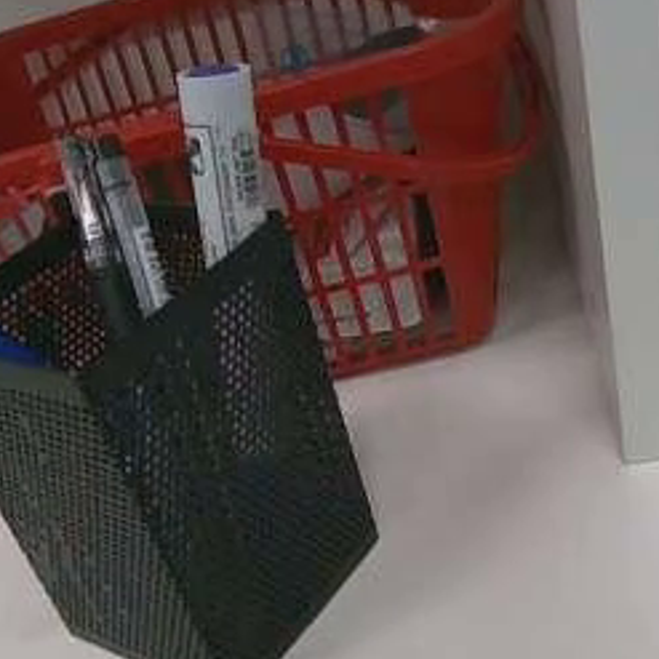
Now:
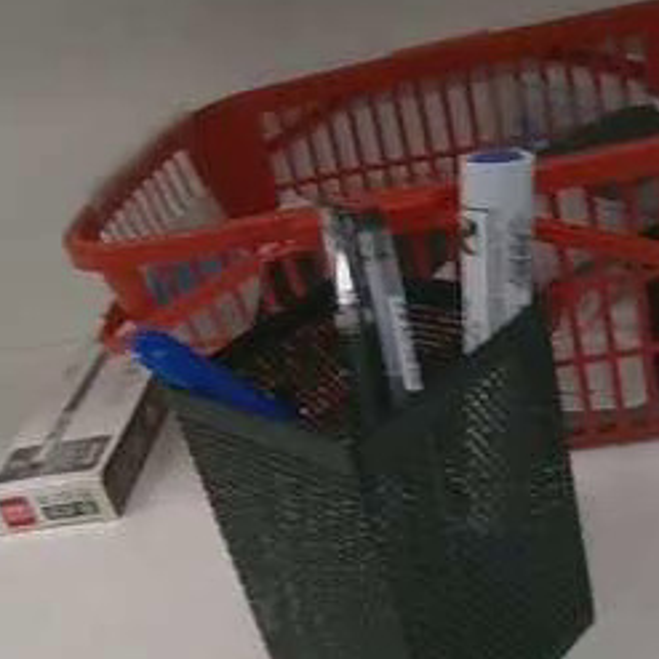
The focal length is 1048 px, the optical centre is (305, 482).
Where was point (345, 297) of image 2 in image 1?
[91, 231]
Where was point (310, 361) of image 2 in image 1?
[60, 300]
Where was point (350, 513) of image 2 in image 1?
[95, 449]
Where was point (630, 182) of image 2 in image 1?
[375, 98]
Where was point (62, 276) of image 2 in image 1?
out of view
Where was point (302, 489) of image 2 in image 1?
[47, 430]
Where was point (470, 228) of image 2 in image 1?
[195, 146]
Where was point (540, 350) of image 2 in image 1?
[279, 268]
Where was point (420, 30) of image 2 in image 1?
out of view
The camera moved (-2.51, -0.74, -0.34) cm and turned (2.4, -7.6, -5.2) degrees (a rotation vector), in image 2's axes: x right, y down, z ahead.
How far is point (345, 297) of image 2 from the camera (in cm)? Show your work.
In image 1: (91, 231)
Lens distortion: small
With the camera's turn undone = (91, 231) rotated by (-2.4, 7.6, 5.2) degrees = (255, 269)
Parallax in x = 255 − 345 = -90 px
Pixels from centre = 255 − 305 = -50 px
Depth = (focal length × move right − pixels from centre × move ahead) ÷ parallax = (1048 × (-2.51) − (-50) × (-0.34)) ÷ (-90) = (-2630.48 − 17) ÷ (-90) = -2647.48 ÷ (-90) = 29.4 cm
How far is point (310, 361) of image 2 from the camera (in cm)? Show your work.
In image 1: (60, 300)
Lens distortion: small
With the camera's turn undone = (60, 300) rotated by (-2.4, 7.6, 5.2) degrees = (219, 334)
Parallax in x = 219 − 310 = -91 px
Pixels from centre = 219 − 305 = -86 px
Depth = (focal length × move right − pixels from centre × move ahead) ÷ parallax = (1048 × (-2.51) − (-86) × (-0.34)) ÷ (-91) = (-2630.48 − 29.24) ÷ (-91) = -2659.72 ÷ (-91) = 29.2 cm
